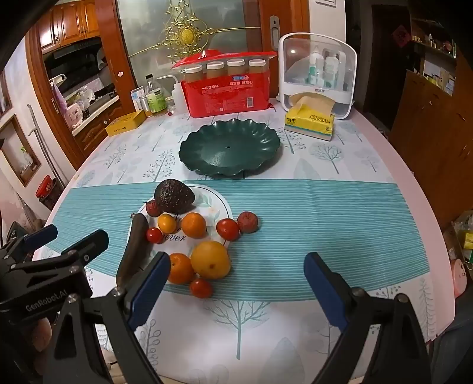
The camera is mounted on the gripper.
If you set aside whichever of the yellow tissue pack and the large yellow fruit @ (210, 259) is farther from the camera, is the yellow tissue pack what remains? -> No
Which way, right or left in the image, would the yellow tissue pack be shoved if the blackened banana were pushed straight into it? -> Right
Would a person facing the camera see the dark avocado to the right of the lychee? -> Yes
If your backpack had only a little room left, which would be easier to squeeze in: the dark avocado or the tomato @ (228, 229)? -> The tomato
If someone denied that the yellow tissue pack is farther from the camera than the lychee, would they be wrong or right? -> Wrong
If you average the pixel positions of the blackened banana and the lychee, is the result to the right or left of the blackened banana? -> Right
